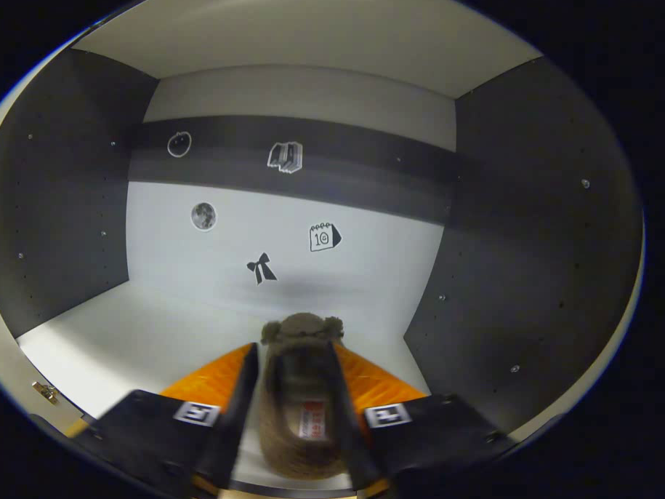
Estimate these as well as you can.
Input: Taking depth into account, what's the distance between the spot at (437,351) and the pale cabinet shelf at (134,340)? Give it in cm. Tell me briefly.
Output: Just about 39.1 cm.
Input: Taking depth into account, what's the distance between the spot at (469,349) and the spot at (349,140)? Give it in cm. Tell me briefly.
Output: Just about 32.0 cm.
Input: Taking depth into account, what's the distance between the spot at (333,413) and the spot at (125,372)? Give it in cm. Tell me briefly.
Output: Just about 23.8 cm.
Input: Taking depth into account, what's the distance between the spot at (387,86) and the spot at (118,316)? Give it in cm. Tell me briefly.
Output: Just about 56.5 cm.
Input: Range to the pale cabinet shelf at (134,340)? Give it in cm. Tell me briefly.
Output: 19.2 cm, roughly.
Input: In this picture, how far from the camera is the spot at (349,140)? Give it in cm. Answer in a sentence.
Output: Its depth is about 27.9 cm.
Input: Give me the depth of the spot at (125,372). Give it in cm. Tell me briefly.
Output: Depth: 13.6 cm.
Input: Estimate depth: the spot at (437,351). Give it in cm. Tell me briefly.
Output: Depth: 24.8 cm.
